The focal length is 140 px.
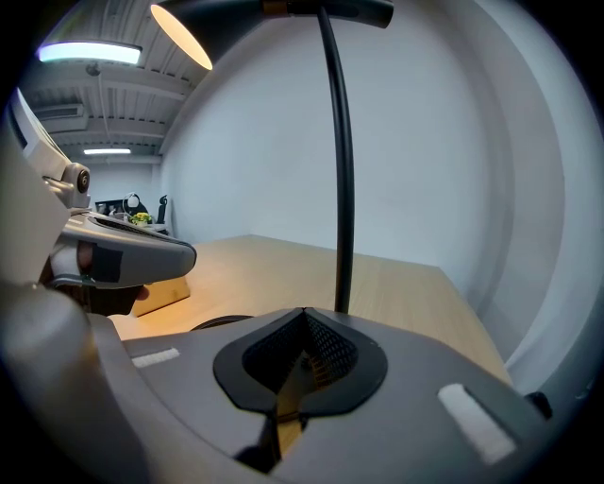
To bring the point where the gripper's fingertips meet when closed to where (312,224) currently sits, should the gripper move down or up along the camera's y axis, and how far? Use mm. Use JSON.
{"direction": "up", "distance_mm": 121}

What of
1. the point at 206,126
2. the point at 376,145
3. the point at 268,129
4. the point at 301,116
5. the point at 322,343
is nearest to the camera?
the point at 322,343

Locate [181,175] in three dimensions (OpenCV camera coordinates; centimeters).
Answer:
(-187.4, -97.6, 168.7)

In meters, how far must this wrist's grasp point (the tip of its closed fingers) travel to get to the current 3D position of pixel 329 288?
0.218

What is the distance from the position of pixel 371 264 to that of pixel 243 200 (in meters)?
0.876

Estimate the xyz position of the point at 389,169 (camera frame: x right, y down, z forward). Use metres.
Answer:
(0.322, -0.261, 0.460)

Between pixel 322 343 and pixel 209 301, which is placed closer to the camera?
pixel 322 343

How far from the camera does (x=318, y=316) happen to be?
0.089 meters

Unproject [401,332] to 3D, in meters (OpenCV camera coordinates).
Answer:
(0.054, 0.052, 0.062)

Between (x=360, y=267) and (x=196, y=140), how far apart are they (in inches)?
84.31

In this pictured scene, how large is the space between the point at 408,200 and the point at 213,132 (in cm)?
166.4

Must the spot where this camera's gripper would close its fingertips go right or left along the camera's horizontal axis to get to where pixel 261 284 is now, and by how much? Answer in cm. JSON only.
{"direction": "left", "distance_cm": 9.1}

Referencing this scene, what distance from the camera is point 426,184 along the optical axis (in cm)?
40.0

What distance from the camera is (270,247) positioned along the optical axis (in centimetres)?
63.6

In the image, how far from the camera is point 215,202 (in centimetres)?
114.9

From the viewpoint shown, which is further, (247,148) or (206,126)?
(206,126)

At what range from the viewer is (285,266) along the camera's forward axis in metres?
0.428

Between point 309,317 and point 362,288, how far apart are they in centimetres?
25.5

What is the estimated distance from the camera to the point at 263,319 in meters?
0.085

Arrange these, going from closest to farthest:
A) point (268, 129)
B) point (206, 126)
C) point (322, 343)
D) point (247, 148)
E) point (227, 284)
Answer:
point (322, 343) → point (227, 284) → point (268, 129) → point (247, 148) → point (206, 126)

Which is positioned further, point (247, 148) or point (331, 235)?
point (247, 148)

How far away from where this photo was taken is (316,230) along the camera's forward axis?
0.663 meters

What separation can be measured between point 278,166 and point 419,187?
0.667m

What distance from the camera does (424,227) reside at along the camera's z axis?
42.6 centimetres

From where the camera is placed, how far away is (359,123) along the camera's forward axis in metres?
0.479

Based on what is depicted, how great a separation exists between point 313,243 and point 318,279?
341 millimetres

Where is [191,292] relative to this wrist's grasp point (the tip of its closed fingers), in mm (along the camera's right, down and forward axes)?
(-233, 61, 141)
